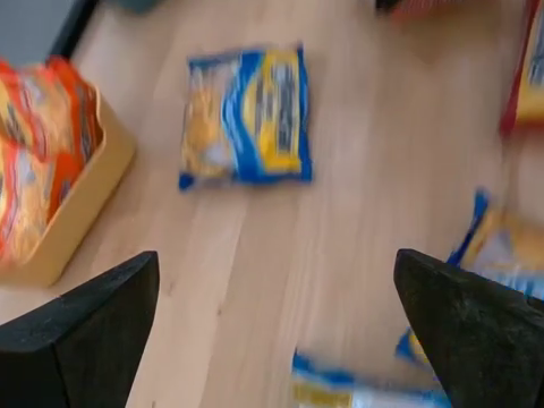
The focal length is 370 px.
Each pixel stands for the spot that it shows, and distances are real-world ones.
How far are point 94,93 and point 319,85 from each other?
8.0in
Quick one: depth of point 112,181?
13.6in
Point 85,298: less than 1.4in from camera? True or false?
False
